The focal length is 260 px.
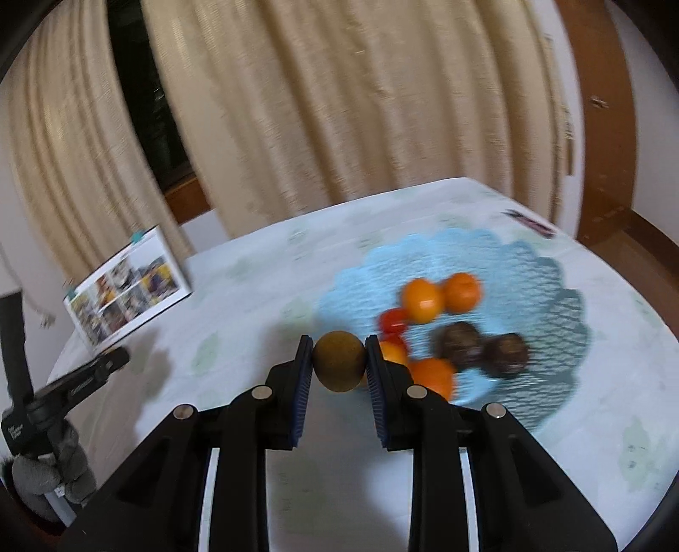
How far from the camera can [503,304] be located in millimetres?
206

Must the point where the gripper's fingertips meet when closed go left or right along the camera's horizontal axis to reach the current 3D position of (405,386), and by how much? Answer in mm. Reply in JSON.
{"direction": "right", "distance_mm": 23}

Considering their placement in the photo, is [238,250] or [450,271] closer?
[450,271]

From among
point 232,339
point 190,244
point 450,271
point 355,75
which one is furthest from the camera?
point 190,244

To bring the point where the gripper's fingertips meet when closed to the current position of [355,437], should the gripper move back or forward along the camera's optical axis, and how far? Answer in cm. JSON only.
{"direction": "forward", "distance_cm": 3.8}

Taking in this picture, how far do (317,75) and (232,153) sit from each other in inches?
11.86

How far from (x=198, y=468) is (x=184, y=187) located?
32.33 inches

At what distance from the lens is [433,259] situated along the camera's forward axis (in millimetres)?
256

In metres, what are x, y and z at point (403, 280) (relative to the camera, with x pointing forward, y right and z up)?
(0.257, 0.067, -0.002)

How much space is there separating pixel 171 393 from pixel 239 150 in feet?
1.96

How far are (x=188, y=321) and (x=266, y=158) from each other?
0.42m

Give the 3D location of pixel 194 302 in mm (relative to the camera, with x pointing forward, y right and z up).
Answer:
(394, -240, -41)

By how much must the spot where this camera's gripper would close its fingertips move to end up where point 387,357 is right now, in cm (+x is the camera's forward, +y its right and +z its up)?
(2.9, 3.1, -1.4)

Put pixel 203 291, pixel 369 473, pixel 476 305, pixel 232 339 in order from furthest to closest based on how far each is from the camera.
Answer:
pixel 203 291 > pixel 232 339 > pixel 476 305 > pixel 369 473

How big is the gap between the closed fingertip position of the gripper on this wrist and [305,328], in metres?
0.15

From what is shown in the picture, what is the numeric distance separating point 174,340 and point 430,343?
0.34 metres

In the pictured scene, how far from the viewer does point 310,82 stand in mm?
459

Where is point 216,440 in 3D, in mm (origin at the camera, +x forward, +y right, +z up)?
(63, -37, -50)

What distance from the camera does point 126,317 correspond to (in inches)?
14.78

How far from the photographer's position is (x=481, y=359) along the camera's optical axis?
16.7cm

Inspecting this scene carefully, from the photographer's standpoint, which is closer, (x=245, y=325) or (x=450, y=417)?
(x=450, y=417)

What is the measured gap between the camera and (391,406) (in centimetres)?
7.3

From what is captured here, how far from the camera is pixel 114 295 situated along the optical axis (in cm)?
36.1

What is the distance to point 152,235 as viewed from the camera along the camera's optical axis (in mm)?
377

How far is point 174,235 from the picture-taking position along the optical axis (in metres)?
0.68

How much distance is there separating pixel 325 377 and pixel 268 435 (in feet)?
0.16

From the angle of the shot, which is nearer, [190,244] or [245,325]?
[245,325]
